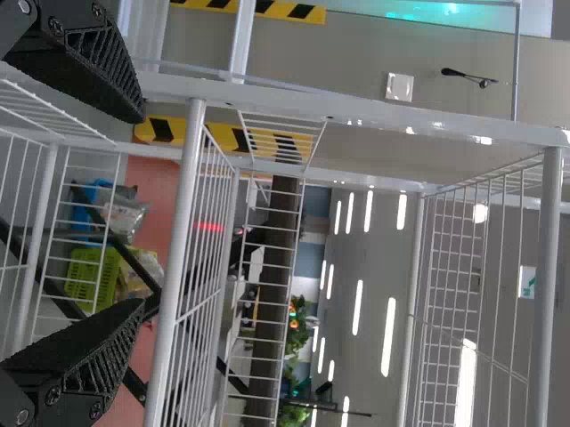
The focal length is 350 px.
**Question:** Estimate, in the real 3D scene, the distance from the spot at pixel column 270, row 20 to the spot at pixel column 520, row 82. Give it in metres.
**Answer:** 1.17 meters

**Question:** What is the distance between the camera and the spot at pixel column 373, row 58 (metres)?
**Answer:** 1.58 meters

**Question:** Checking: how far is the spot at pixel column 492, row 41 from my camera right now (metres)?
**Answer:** 1.59 meters

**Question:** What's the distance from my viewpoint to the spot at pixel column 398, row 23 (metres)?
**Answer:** 1.60 meters

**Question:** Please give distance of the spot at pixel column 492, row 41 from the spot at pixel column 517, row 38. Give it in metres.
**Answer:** 0.10 meters

